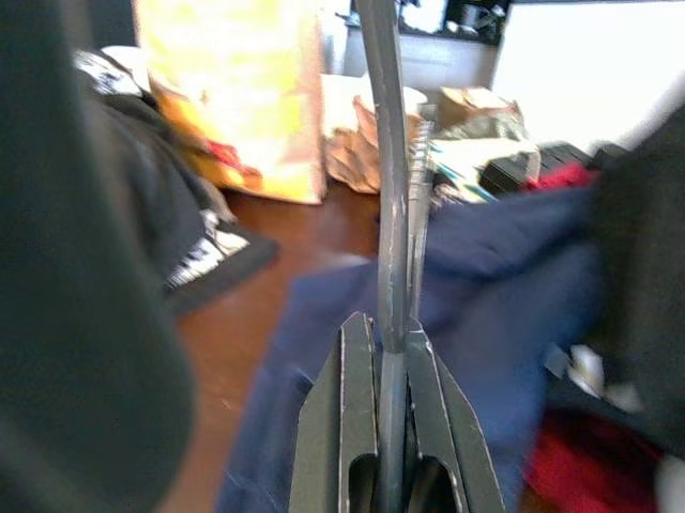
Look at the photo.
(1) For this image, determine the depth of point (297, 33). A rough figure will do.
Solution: ~16in
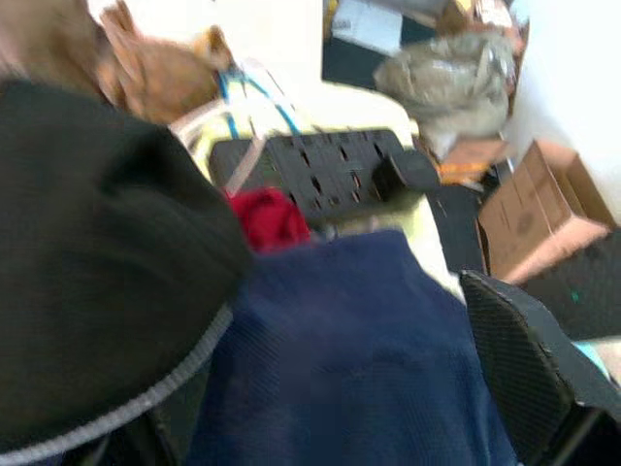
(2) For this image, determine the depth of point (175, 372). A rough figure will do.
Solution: ~3in
